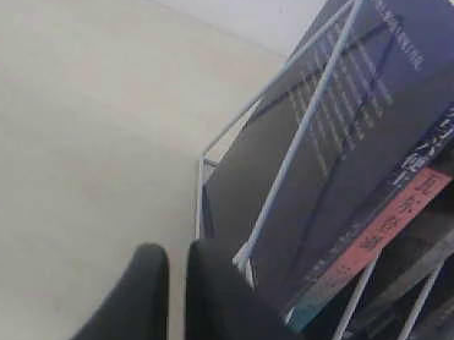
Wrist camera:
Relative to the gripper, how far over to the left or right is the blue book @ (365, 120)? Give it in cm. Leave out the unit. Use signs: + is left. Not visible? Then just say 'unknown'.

-8.5

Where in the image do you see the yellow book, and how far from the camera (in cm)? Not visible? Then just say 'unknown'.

unknown

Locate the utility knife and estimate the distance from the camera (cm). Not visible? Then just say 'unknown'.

unknown

